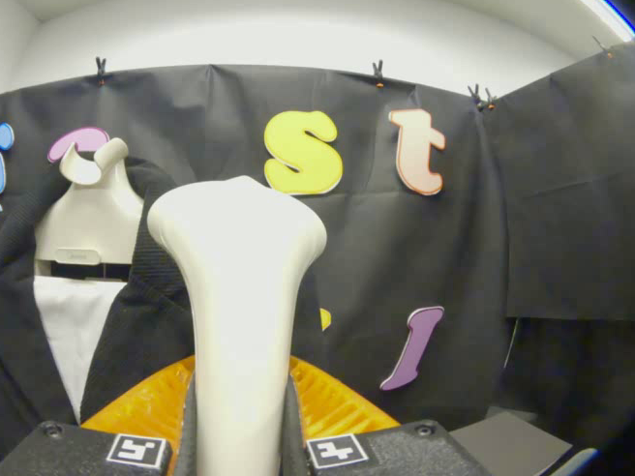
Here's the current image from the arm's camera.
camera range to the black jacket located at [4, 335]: 15.7 centimeters
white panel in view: 1
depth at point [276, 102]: 72.5 centimeters
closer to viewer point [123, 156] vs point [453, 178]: Point [123, 156]
